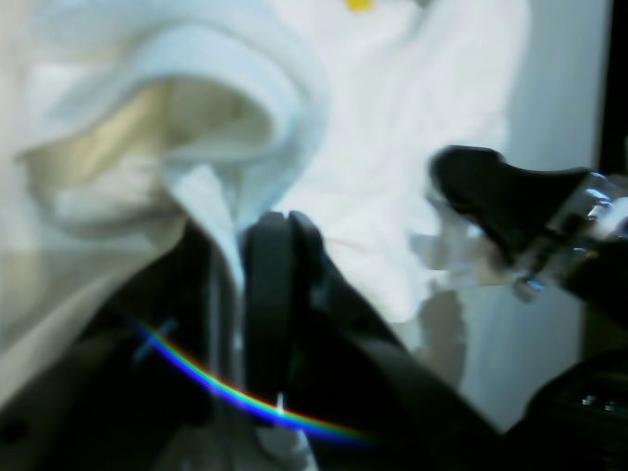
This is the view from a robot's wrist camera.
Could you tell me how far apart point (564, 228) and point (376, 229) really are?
4 inches.
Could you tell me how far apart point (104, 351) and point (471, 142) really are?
11 inches.
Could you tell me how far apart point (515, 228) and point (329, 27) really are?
6 inches.
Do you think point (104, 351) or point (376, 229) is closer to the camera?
Point (104, 351).
